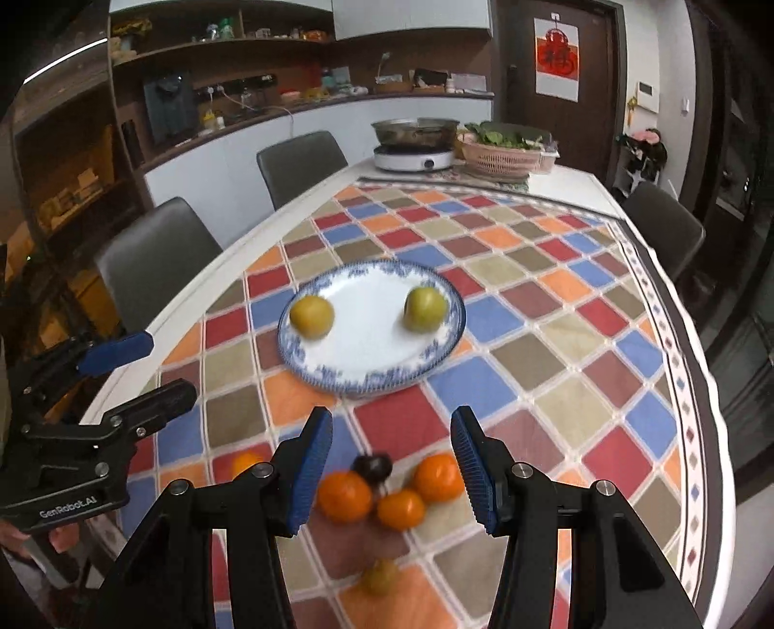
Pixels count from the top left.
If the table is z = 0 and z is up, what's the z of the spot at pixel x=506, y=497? Its height is 6.3 in.
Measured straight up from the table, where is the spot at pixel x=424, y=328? It's 0.7 in up.
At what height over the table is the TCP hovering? I'd estimate 4.9 in.
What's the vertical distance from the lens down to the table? The camera is at 9.6 in.
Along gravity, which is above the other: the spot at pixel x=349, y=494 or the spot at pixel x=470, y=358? The spot at pixel x=349, y=494 is higher.
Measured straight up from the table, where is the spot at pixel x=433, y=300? It's 1.7 in up.
